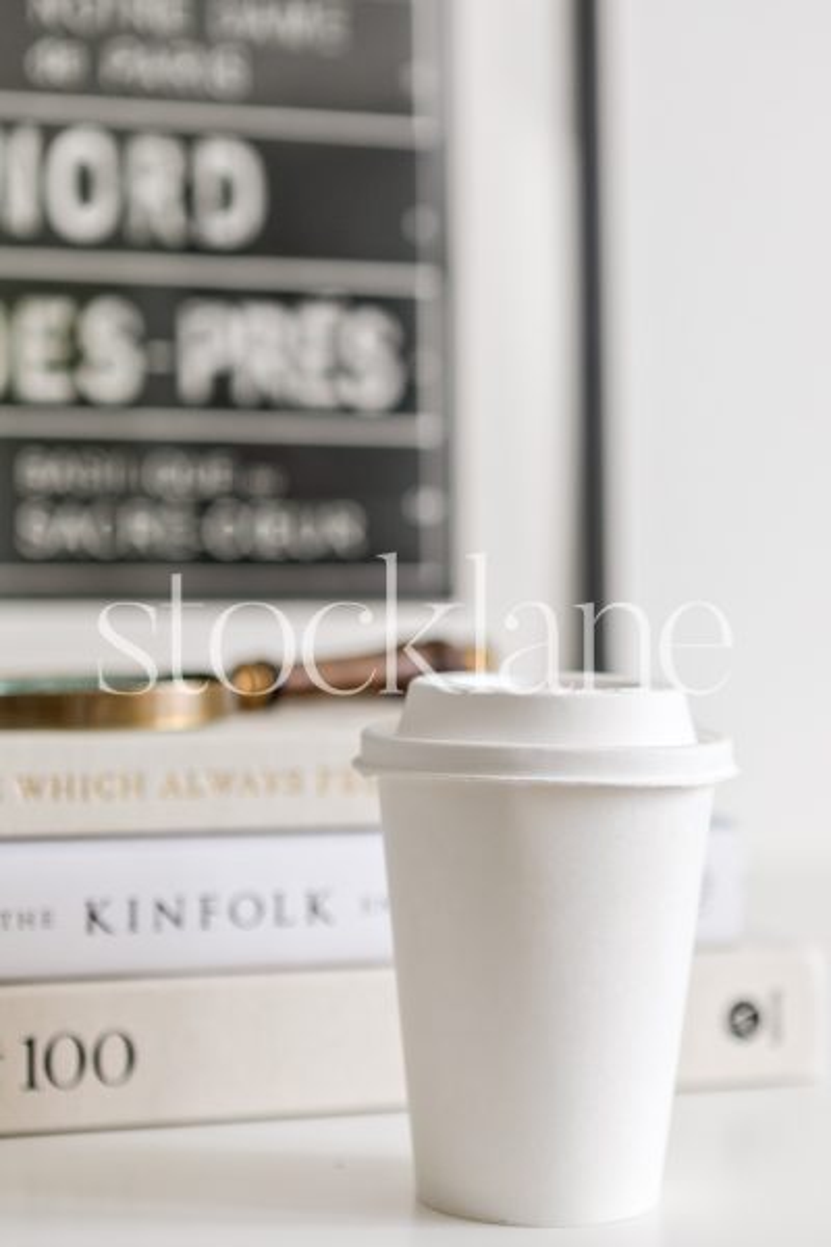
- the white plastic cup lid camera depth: 66.8 cm
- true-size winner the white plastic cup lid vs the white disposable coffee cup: the white disposable coffee cup
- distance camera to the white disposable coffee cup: 66.7 cm
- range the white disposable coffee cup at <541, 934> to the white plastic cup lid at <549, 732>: 4.8 cm
